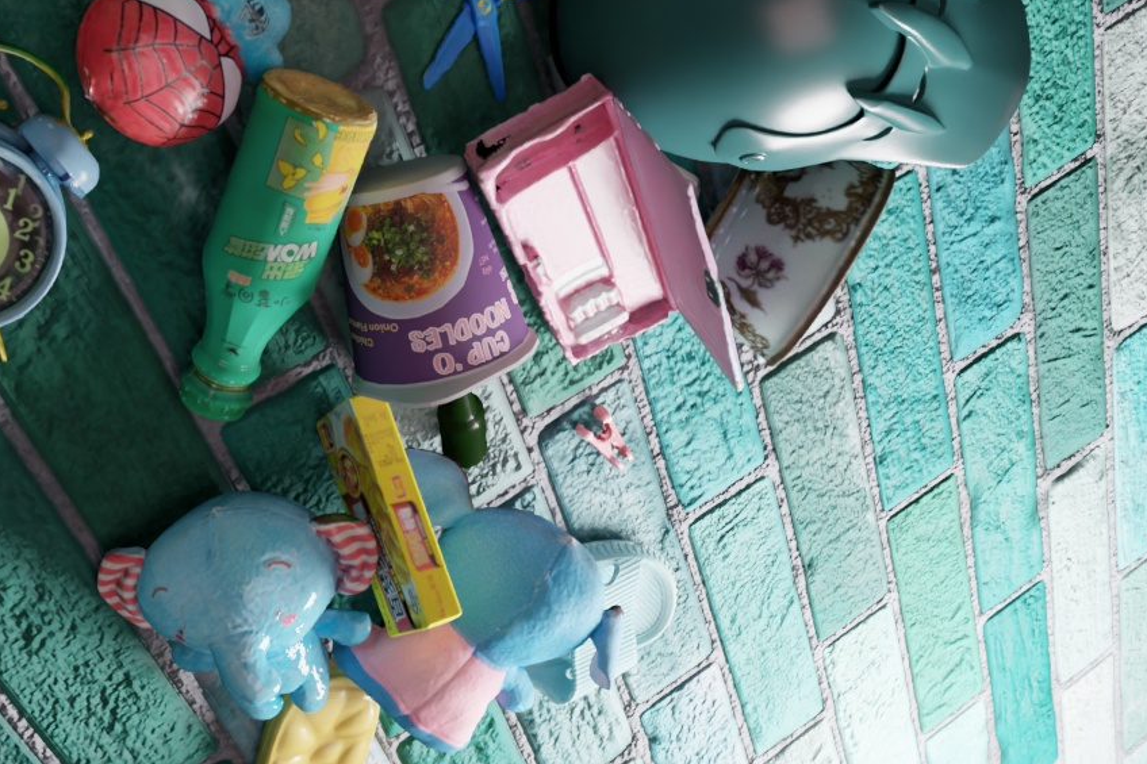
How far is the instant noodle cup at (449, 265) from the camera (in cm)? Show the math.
Edges: (433, 155), (433, 406)
True size ≈ 15.3 cm
Size in the image = 406 − 155 = 251 px
Focal length ≈ 1240 px
Distance from the camera = focal length × true size ÷ size in the image = 1240 × 15.3 ÷ 251 = 75.6 cm
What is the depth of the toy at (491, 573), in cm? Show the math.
Edges: (409, 451), (607, 683)
True size ≈ 21.3 cm
Size in the image = √((607 − 409)² + (683 − 451)²) = 305 px
Distance from the camera = focal length × true size ÷ size in the image = 1240 × 21.3 ÷ 305 = 86.6 cm
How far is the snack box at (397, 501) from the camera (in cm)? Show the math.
Edges: (348, 397), (427, 629)
True size ≈ 15.7 cm
Size in the image = √((427 − 348)² + (629 − 397)²) = 245 px
Distance from the camera = focal length × true size ÷ size in the image = 1240 × 15.7 ÷ 245 = 79.5 cm
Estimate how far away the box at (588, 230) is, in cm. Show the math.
Edges: (581, 76), (739, 388)
True size ≈ 21.8 cm
Size in the image = √((739 − 581)² + (388 − 76)²) = 350 px
Distance from the camera = focal length × true size ÷ size in the image = 1240 × 21.8 ÷ 350 = 77.2 cm
